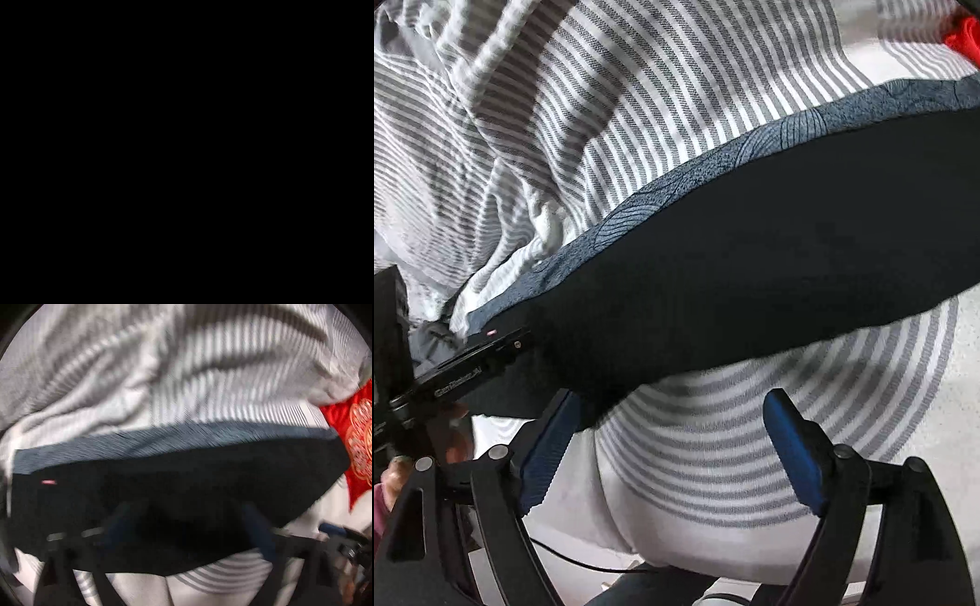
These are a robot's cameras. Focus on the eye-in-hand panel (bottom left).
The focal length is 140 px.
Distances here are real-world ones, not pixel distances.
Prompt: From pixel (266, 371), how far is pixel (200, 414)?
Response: Roughly 6.5 inches

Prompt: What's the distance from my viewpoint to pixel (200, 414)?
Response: Roughly 8.3 inches

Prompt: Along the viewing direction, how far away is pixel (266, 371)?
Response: Roughly 7.8 inches

